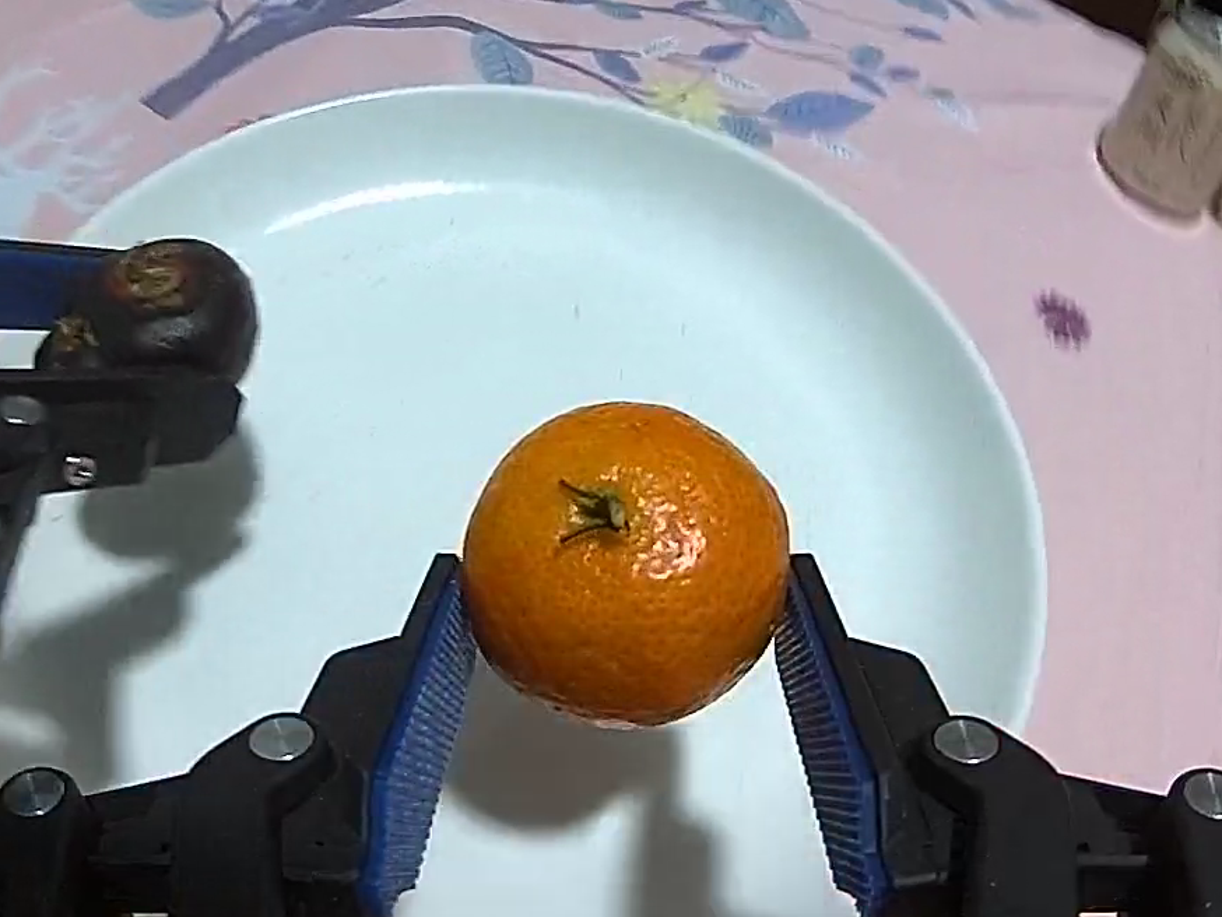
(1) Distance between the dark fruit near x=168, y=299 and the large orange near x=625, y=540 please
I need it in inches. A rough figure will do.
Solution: 4
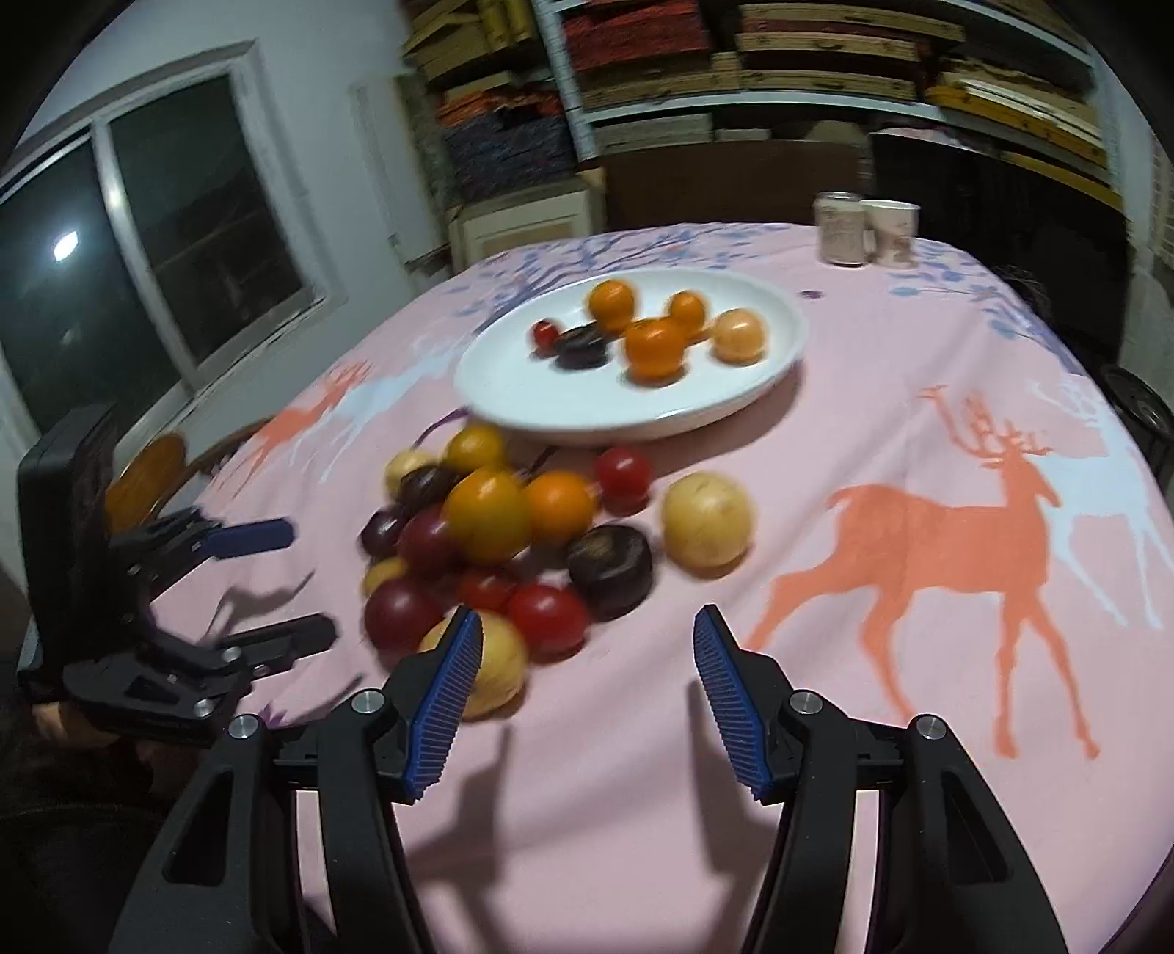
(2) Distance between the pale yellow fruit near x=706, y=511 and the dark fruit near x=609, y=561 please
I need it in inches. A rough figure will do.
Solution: 2
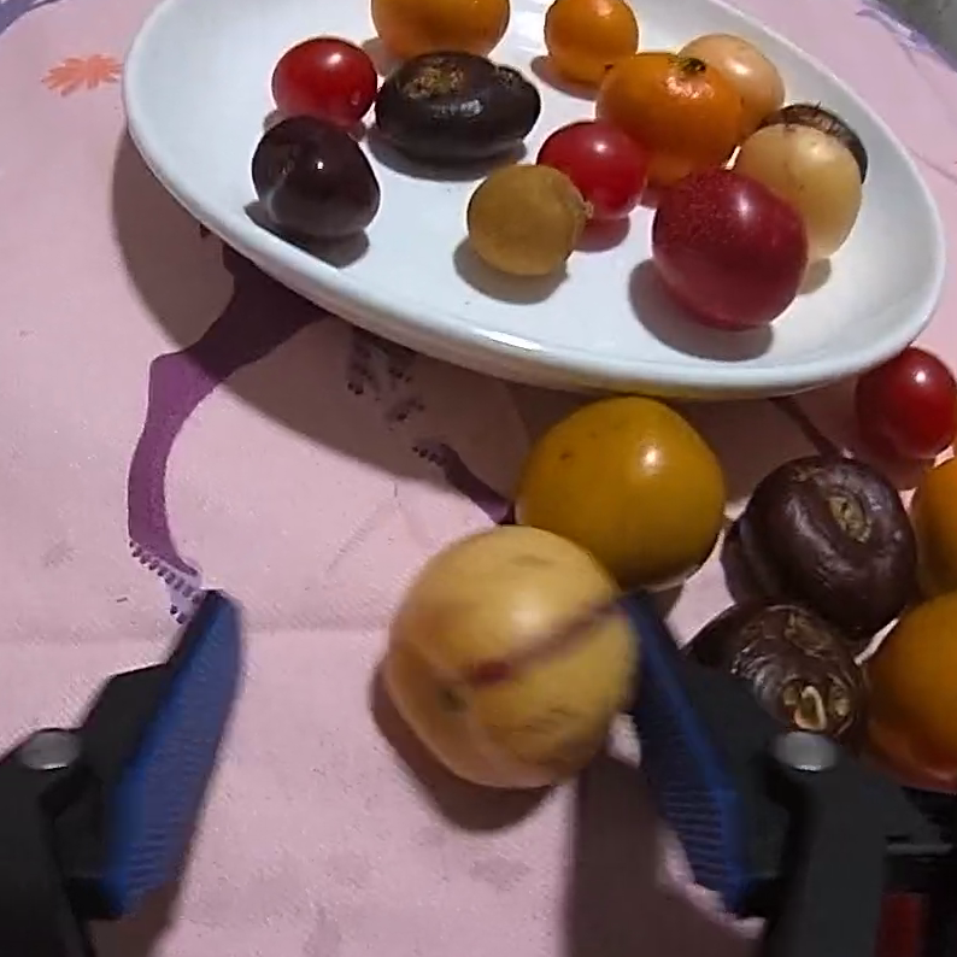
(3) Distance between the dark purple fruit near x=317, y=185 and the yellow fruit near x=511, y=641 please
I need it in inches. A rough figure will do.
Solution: 4
